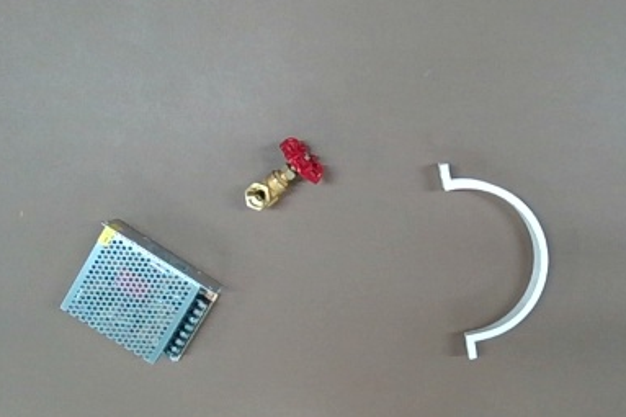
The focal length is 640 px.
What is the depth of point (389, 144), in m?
0.631
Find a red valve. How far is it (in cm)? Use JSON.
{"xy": [301, 159], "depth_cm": 59.7}
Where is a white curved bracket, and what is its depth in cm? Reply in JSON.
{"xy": [453, 183], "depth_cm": 61.8}
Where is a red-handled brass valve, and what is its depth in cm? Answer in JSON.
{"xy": [263, 193], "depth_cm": 61.5}
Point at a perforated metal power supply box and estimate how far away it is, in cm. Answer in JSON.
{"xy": [138, 291], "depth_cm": 62.8}
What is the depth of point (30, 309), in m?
0.668
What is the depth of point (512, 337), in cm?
66.1
